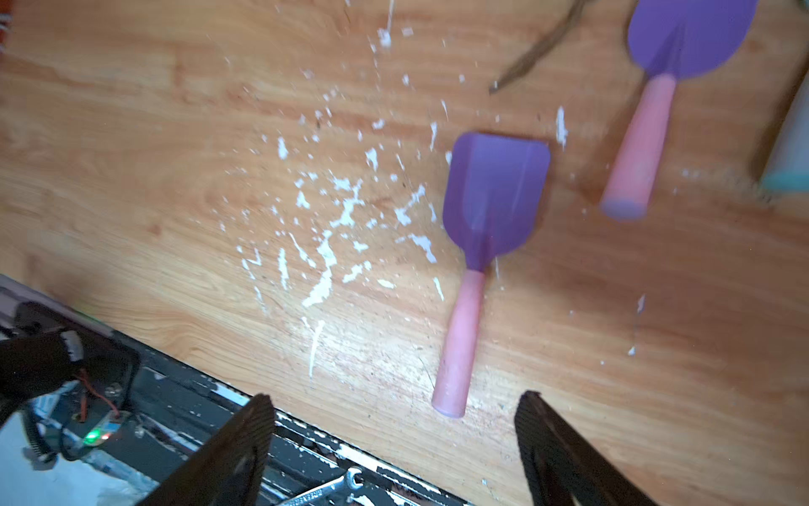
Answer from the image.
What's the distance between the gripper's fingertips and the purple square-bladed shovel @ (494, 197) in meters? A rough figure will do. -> About 0.18 m.
